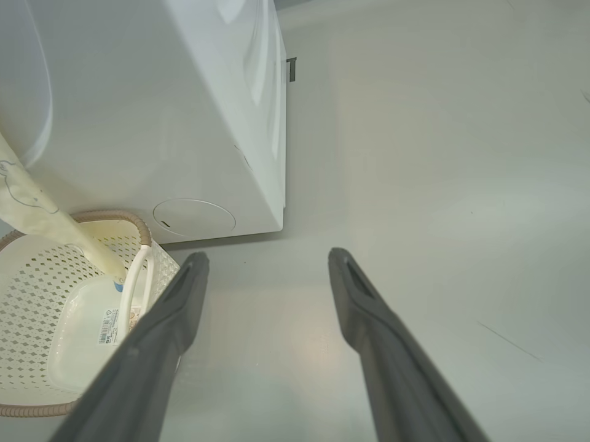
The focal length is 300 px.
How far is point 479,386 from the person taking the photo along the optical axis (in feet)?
1.032

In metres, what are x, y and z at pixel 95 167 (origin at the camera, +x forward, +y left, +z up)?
(0.288, 0.205, 0.055)

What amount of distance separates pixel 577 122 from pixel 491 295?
11.50 inches

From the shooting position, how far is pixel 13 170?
0.855ft

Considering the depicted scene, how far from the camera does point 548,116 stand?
44.8 centimetres

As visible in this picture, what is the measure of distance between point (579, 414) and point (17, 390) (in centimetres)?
65.1

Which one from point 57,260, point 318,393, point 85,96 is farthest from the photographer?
point 57,260

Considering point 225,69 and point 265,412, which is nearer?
point 225,69

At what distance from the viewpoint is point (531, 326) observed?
1.089ft

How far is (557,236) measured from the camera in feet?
1.214

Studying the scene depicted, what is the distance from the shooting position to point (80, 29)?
0.170 metres

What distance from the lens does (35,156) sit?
0.889 ft

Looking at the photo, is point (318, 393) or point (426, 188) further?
point (426, 188)

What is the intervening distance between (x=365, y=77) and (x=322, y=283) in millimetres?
395

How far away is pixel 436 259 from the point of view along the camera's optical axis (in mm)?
384

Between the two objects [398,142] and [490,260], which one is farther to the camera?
[398,142]

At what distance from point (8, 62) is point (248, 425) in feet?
1.374

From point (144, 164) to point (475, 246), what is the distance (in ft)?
1.285

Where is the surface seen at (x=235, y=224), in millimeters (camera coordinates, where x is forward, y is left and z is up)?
(401, 82, -5)

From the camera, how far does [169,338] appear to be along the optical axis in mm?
73

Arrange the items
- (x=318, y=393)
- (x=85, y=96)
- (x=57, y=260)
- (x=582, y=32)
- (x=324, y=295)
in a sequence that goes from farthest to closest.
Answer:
(x=582, y=32), (x=57, y=260), (x=324, y=295), (x=318, y=393), (x=85, y=96)

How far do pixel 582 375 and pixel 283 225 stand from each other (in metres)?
0.365

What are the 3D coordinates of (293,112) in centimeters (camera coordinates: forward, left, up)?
(55.7, 0.5, 20.2)
